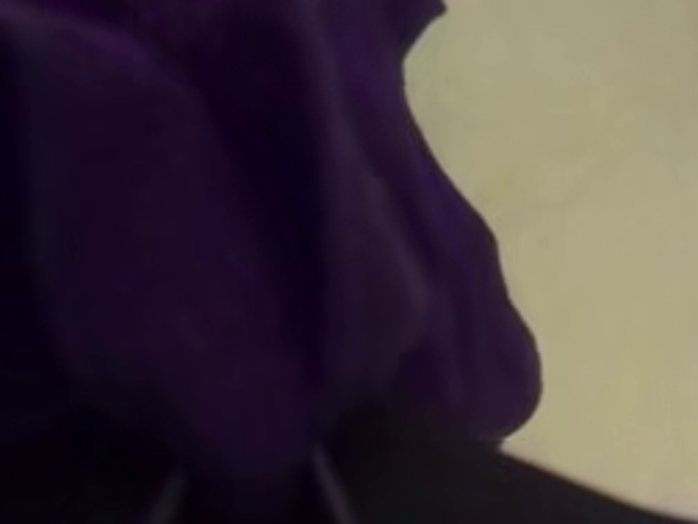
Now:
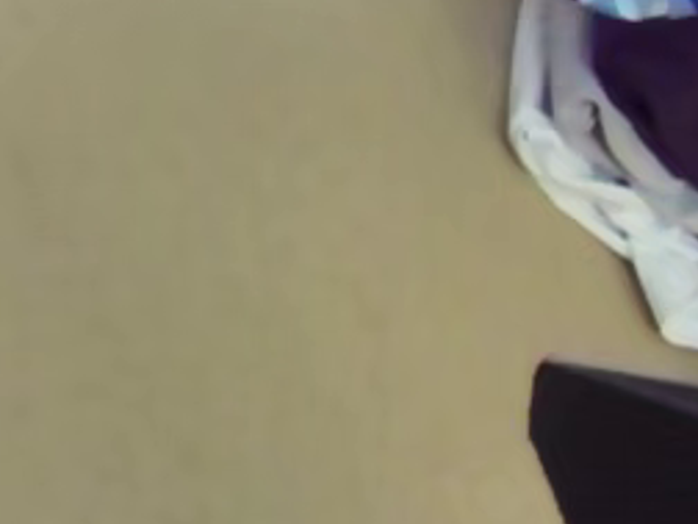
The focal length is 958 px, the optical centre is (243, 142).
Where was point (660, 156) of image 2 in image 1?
out of view
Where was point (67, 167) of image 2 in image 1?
out of view
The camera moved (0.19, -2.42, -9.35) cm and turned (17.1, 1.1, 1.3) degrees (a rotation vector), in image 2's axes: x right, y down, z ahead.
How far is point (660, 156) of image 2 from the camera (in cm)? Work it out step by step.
Same point in image 1: out of view, so can't triangulate
Depth ≈ 51.6 cm
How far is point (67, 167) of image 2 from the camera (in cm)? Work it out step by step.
Same point in image 1: out of view, so can't triangulate
Depth ≈ 37.1 cm
